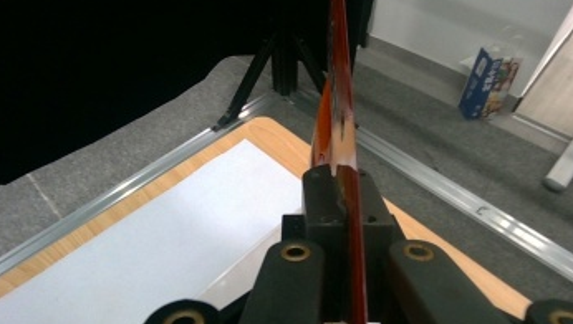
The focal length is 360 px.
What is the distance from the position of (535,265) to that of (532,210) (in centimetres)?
20.5

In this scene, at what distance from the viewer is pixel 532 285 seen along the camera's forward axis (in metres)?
1.008

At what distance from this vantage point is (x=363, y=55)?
1782 millimetres

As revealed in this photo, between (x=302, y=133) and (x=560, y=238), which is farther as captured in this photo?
(x=302, y=133)

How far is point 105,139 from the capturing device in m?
1.418

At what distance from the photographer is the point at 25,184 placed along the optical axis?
1282 millimetres

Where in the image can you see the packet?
[337, 100]

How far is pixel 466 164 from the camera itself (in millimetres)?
1305

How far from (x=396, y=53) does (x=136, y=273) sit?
1654 mm

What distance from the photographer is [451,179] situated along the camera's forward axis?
4.151ft

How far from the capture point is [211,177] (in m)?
0.461

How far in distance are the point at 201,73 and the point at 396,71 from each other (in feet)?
2.937

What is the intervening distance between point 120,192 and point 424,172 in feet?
3.524

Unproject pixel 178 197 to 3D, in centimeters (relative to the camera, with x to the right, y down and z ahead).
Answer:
(-13.1, 4.3, 44.2)

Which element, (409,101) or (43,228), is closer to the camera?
(43,228)

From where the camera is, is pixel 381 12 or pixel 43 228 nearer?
pixel 43 228

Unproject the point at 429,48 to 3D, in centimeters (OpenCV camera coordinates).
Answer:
(64.3, -50.9, 159.8)

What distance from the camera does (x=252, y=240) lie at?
40.0cm
